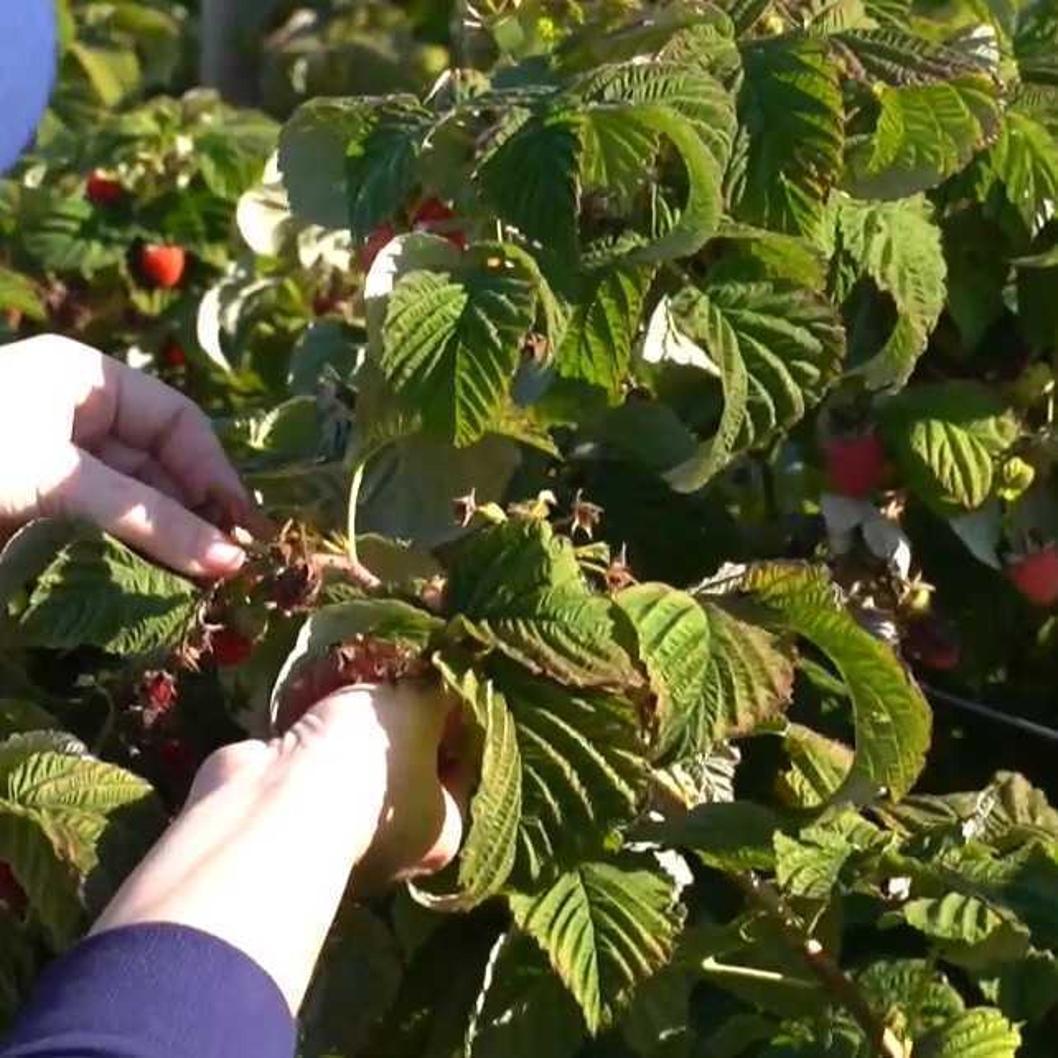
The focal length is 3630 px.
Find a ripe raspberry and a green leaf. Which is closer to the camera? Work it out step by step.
Ripe raspberry: at (856, 465), depth ~ 138.4 cm
Green leaf: at (488, 798), depth ~ 112.4 cm
Comparison: 112.4 < 138.4
Answer: green leaf
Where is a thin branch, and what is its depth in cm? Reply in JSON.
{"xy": [752, 974], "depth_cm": 122.4}
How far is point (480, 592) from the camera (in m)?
1.151
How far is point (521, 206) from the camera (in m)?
1.204
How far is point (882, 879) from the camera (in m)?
1.213
